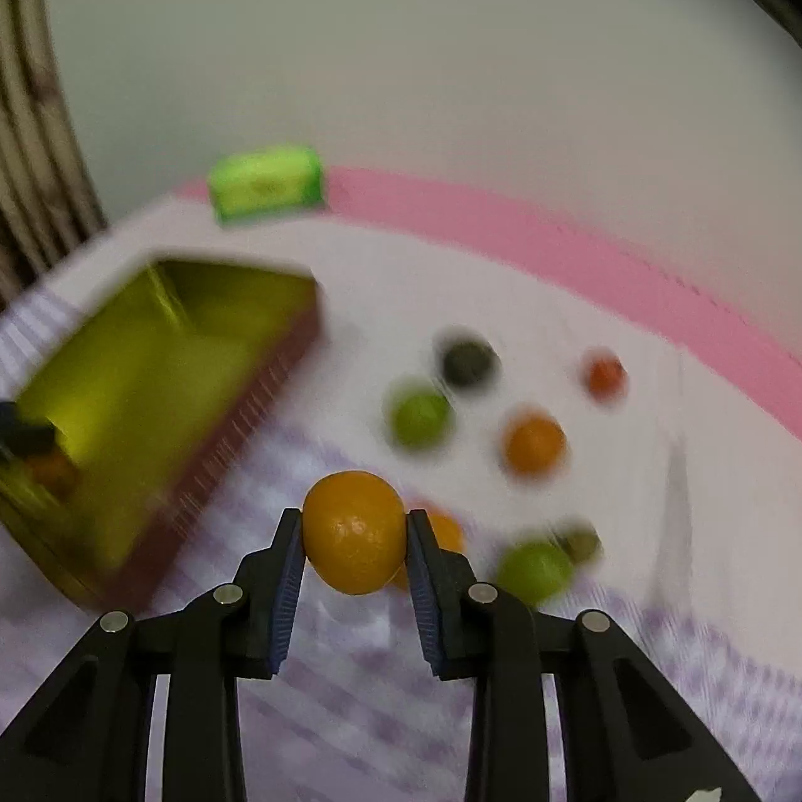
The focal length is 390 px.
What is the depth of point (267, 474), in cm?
21.1
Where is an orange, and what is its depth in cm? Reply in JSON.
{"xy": [354, 529], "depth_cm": 11.0}
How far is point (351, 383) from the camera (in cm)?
24.7
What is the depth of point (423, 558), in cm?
9.3
